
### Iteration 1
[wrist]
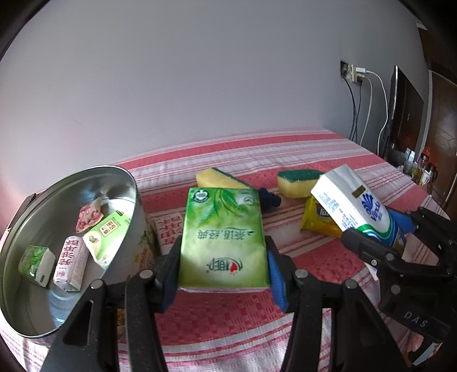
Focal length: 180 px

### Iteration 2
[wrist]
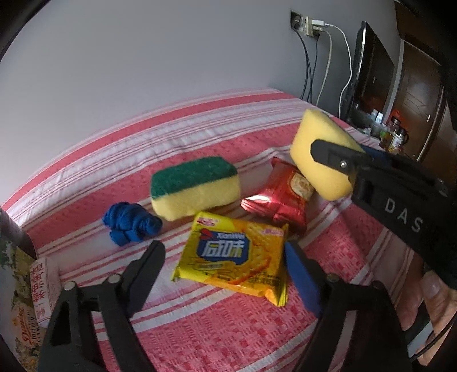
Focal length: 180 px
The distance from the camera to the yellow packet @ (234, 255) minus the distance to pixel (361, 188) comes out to 0.03m.
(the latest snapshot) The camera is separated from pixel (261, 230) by 0.12m.
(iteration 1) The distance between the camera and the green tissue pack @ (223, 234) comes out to 0.10m.
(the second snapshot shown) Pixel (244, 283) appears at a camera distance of 0.09m.
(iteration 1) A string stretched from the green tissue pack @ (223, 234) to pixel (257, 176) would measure 0.19m.
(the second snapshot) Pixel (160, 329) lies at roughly 0.08m from the camera.
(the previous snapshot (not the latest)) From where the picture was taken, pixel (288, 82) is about 0.42m away.
